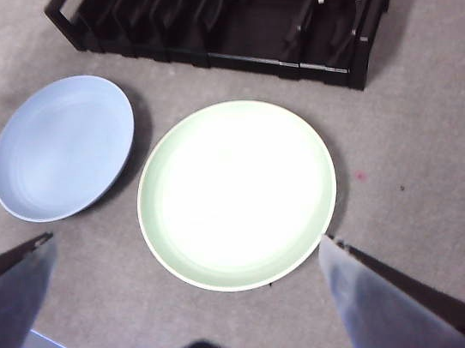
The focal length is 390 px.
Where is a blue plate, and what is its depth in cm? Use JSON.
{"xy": [63, 147], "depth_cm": 49.8}
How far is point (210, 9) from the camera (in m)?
0.486
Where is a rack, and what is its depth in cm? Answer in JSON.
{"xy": [220, 17], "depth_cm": 49.3}
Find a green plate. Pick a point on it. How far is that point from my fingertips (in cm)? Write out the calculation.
Where the fingertips would meet: at (196, 243), depth ≈ 13.4 cm
Green plate: at (238, 194), depth ≈ 40.5 cm
Ahead = object depth − fingertip depth = 40.5 − 13.4 = 27.1 cm
Right of the fingertips ≈ 4.3 cm
Down from the fingertips ≈ 0.1 cm
Straight-line distance = √(ahead² + right² + down²) = √(27.1² + 4.3² + 0.1²) = 27.4 cm
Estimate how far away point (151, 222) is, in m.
0.417
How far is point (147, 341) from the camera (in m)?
0.375
